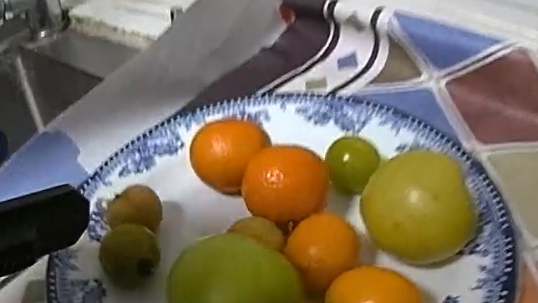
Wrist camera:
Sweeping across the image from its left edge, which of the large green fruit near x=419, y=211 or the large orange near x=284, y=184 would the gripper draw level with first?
the large orange
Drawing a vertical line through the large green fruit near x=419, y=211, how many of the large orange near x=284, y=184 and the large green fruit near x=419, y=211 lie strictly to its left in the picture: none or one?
one
